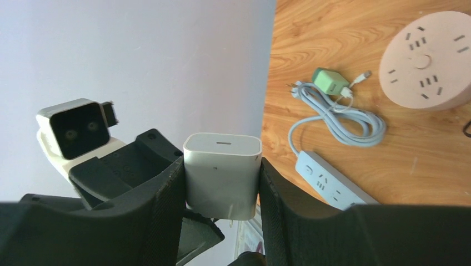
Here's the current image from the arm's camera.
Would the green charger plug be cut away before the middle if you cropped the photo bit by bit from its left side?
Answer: No.
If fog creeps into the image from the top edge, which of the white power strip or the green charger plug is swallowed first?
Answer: The green charger plug.
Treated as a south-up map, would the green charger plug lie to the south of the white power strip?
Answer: Yes.
